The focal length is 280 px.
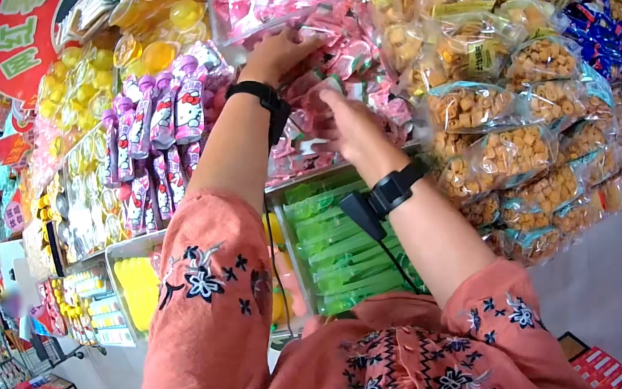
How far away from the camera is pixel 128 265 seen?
618mm

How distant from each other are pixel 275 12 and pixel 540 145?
49.4 cm

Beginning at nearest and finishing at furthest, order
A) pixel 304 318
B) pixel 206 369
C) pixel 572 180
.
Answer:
1. pixel 206 369
2. pixel 572 180
3. pixel 304 318

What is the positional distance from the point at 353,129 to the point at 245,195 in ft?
0.507

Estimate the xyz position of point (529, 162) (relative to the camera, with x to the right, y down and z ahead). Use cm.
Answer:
(24.0, -3.9, 23.2)

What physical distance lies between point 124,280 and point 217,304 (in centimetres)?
65.8

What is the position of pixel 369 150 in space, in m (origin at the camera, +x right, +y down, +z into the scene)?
(0.070, -0.053, 0.321)

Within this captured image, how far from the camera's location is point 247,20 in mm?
456

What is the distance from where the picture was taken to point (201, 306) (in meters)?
0.179

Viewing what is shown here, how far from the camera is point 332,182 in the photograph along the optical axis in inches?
20.95

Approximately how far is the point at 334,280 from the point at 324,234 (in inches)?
3.72

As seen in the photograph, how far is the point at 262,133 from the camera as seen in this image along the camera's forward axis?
0.325m

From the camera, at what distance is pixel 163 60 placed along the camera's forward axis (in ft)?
1.681

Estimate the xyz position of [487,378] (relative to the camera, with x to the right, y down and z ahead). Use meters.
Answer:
(0.136, 0.147, 0.147)

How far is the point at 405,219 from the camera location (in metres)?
0.306

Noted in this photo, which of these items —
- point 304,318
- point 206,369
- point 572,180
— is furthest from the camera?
point 304,318

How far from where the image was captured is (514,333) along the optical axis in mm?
177

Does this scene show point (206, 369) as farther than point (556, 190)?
No

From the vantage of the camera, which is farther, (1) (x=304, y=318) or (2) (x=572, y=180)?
(1) (x=304, y=318)

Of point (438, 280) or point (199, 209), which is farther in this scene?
point (438, 280)

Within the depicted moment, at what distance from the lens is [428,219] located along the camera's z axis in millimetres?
283

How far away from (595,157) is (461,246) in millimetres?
324

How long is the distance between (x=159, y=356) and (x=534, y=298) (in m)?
0.383
